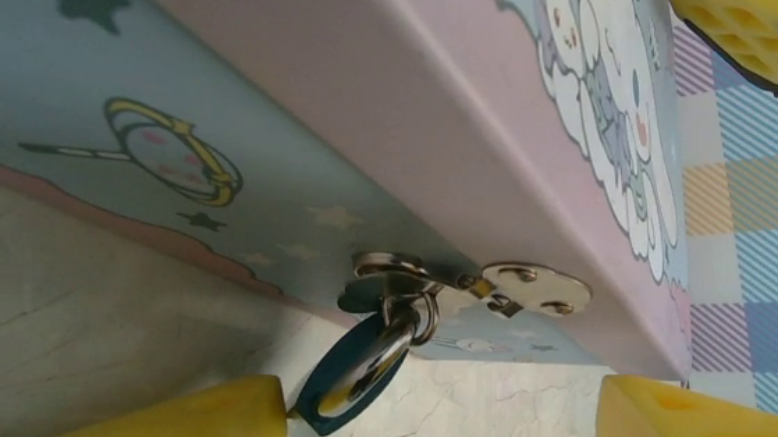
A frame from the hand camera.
Which lateral direction should the end effector move to get clear of the tiny dark-blue padlock at pixel (348, 375)? Right.
quick one: in the image, would the tiny dark-blue padlock at pixel (348, 375) go down or up to get to the metal hasp at pixel (522, 284)? Up.
Right or left? Which way must the metal hasp at pixel (522, 284) be moved for it to appear horizontally centred in the photo? Left.
